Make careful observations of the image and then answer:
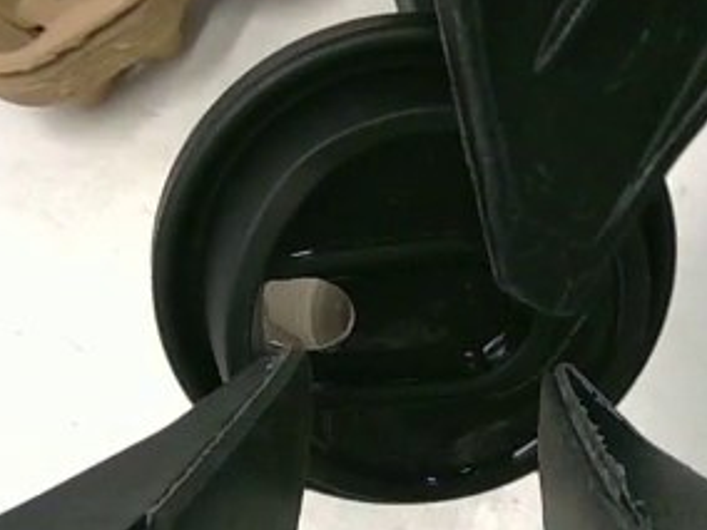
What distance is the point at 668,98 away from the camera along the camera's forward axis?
5.28 inches

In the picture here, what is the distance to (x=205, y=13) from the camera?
0.49 m

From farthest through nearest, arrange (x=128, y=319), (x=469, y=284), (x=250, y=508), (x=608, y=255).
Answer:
(x=128, y=319) → (x=469, y=284) → (x=608, y=255) → (x=250, y=508)

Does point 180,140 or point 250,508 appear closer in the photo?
point 250,508

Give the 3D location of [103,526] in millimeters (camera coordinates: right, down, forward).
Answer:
(-21, 22, 85)

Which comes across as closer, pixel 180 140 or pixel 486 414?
pixel 486 414

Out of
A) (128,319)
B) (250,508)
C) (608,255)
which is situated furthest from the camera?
(128,319)

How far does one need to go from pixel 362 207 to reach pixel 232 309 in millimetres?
26

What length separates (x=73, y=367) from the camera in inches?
17.34

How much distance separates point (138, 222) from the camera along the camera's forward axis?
1.505ft

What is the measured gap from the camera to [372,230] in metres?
0.16

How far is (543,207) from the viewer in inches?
5.43

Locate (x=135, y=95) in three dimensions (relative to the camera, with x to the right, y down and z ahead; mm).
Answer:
(-104, -82, 486)

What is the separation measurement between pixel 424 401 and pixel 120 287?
0.30 metres

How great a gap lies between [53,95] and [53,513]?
0.38m

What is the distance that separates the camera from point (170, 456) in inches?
4.04

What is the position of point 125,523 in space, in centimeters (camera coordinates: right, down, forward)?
(-1.9, 2.2, 8.5)

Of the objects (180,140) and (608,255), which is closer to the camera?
(608,255)

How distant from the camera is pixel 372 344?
16.5 centimetres

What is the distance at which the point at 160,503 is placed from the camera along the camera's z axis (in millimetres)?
90

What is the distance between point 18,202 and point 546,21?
396mm

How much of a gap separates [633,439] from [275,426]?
46 millimetres

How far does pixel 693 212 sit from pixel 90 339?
0.869ft
